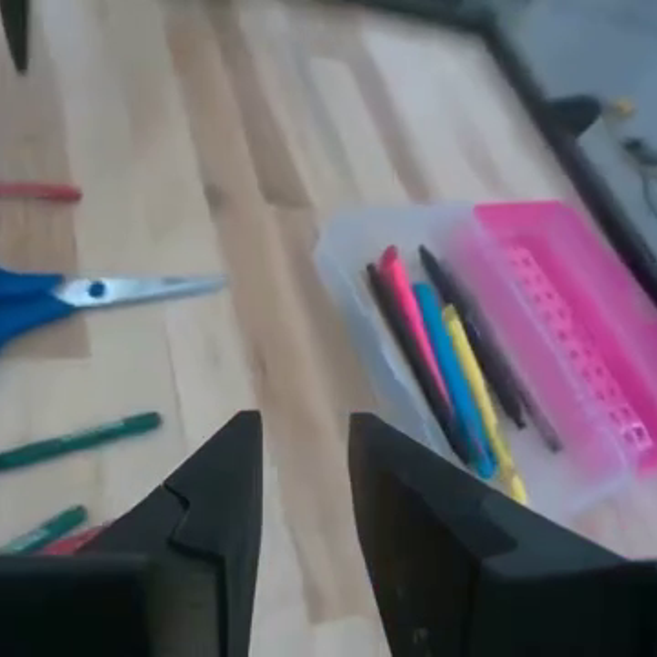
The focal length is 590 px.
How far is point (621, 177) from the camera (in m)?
2.539
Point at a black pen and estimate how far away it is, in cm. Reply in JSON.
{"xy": [497, 373], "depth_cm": 38.7}
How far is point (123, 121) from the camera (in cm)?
40.3
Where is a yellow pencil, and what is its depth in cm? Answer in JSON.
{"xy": [510, 475], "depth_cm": 34.8}
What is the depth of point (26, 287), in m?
0.302
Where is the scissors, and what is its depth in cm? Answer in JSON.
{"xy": [19, 302], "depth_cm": 29.8}
